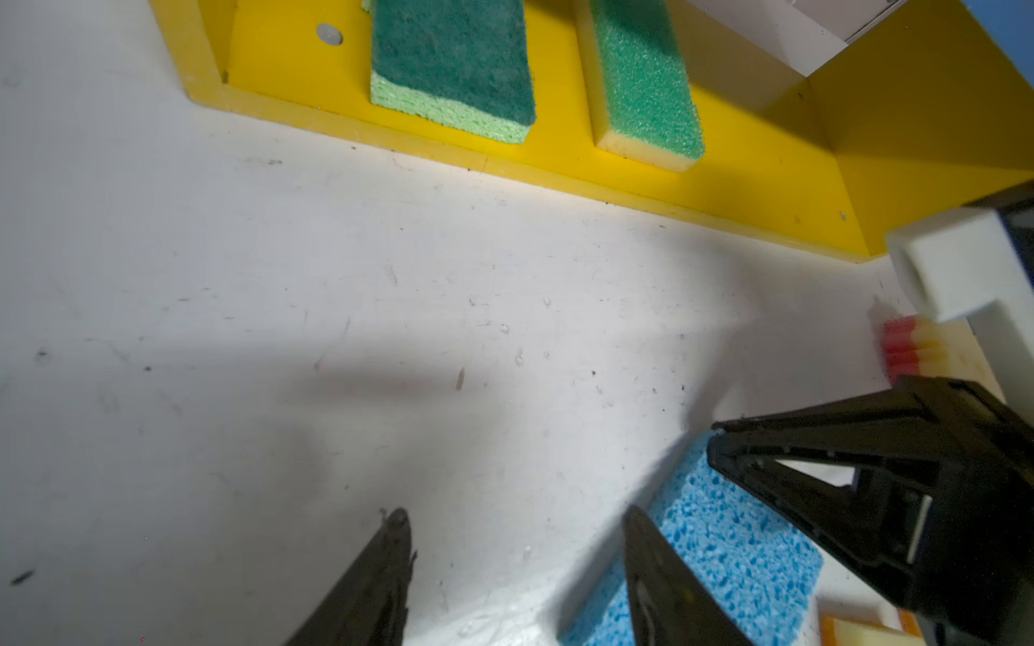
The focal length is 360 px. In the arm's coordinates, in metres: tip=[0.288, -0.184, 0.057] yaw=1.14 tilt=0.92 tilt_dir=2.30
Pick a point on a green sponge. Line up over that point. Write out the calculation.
Green sponge: at (450, 72)
Going straight down, the gripper lands at: (457, 502)
Offset right in the picture ≈ -0.023 m
Offset up in the picture ≈ 0.150 m
Picture right, in the arm's axes = (cos(yaw), sin(yaw)) = (cos(1.14), sin(1.14)) = (0.418, 0.909)
Picture up, in the arm's axes = (-sin(yaw), cos(yaw)) = (-0.909, 0.418)
Move = offset right × picture right + offset up × picture up = -0.023 × (0.418, 0.909) + 0.150 × (-0.909, 0.418) = (-0.146, 0.042) m
Target = tip + move = (0.288, -0.184) + (-0.146, 0.042) = (0.142, -0.142) m
Distance to move = √((-0.146)² + 0.042²) = 0.152 m
Lined up to begin with (within 0.02 m)? 0.152 ≥ 0.02, so no
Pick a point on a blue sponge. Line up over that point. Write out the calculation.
Blue sponge: at (748, 555)
Going straight down, the gripper lands at: (457, 502)
Offset right in the picture ≈ 0.137 m
Offset up in the picture ≈ -0.026 m
Picture right, in the arm's axes = (cos(yaw), sin(yaw)) = (cos(1.14), sin(1.14)) = (0.418, 0.909)
Picture up, in the arm's axes = (-sin(yaw), cos(yaw)) = (-0.909, 0.418)
Move = offset right × picture right + offset up × picture up = 0.137 × (0.418, 0.909) + (-0.026) × (-0.909, 0.418) = (0.081, 0.114) m
Target = tip + move = (0.288, -0.184) + (0.081, 0.114) = (0.369, -0.070) m
Distance to move = √(0.081² + 0.114²) = 0.140 m
Lined up to begin with (within 0.02 m)? 0.140 ≥ 0.02, so no
